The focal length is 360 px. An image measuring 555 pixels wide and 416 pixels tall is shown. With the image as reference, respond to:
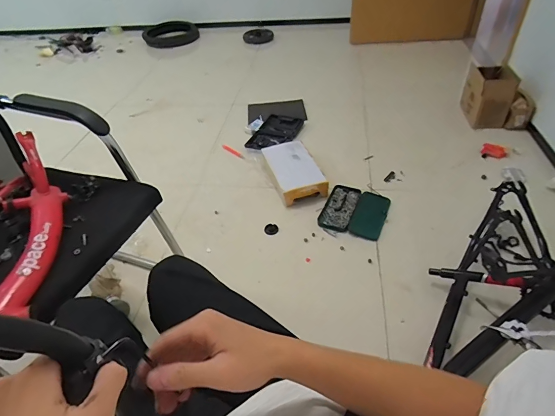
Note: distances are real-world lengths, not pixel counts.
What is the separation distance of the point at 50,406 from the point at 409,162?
161.8cm

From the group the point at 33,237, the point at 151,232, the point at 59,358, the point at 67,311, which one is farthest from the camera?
the point at 151,232

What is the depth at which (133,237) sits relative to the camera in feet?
4.611

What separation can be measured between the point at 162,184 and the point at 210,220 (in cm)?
52.7

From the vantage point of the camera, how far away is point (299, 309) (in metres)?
1.255

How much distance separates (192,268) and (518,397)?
52.8 centimetres

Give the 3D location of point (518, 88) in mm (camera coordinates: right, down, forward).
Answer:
(1129, -559, 1692)

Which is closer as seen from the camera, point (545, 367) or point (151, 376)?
point (151, 376)

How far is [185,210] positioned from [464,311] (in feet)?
3.798

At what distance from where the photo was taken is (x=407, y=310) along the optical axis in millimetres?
1123

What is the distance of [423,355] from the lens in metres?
1.025

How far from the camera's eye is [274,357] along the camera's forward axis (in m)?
0.333

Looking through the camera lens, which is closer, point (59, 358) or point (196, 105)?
point (59, 358)

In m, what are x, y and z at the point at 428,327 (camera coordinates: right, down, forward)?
(0.443, 0.351, 1.058)

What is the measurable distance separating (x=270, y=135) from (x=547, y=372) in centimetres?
164.1

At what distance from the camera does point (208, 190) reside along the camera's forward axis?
5.354ft

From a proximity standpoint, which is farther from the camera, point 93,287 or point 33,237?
point 93,287

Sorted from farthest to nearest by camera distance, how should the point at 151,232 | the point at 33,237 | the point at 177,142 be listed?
the point at 177,142, the point at 151,232, the point at 33,237

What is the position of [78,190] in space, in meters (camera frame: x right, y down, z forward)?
(-0.498, -0.045, 0.903)

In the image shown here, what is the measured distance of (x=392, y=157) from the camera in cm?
165.6

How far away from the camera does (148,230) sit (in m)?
1.440

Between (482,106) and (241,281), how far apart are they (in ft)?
4.744

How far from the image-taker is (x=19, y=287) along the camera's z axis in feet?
2.248
